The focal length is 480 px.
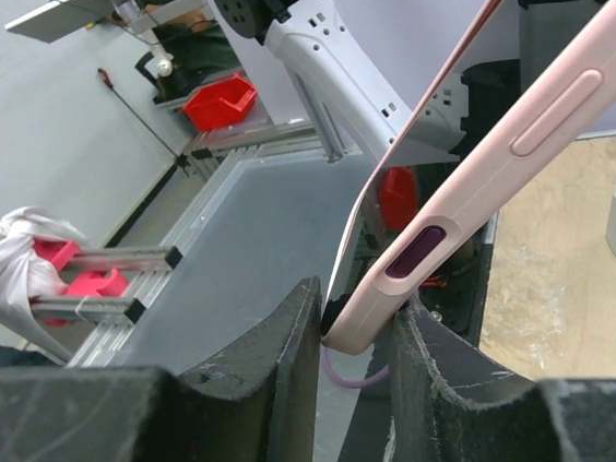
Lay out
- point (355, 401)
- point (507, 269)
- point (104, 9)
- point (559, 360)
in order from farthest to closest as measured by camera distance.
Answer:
1. point (104, 9)
2. point (507, 269)
3. point (355, 401)
4. point (559, 360)

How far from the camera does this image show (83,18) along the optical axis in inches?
42.99

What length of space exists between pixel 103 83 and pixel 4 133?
64.4 centimetres

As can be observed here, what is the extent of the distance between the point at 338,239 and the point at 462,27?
34.6 centimetres

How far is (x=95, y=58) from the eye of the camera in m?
2.787

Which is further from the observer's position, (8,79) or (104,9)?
(8,79)

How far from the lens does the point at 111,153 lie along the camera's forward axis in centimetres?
285.9

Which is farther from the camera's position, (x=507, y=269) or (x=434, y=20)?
(x=434, y=20)

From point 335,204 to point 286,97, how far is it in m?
0.441

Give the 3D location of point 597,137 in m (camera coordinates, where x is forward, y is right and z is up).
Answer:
(0.615, 0.402, 0.130)

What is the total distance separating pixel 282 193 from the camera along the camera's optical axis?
0.834 meters

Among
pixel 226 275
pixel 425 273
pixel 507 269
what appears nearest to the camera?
pixel 425 273

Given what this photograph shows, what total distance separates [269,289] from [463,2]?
0.471 metres

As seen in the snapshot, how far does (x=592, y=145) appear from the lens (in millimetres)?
597

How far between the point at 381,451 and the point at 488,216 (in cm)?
39.1

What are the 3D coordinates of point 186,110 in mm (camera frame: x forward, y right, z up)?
(1349, -331, 332)

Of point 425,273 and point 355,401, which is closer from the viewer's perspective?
point 425,273

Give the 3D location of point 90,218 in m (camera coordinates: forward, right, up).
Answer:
(2.729, -1.182, 0.066)

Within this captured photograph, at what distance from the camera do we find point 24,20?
1046mm

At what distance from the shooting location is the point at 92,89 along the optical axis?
9.065 feet

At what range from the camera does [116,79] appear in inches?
113.76

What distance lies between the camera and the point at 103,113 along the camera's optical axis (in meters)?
2.821

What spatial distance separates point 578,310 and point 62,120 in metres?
2.738
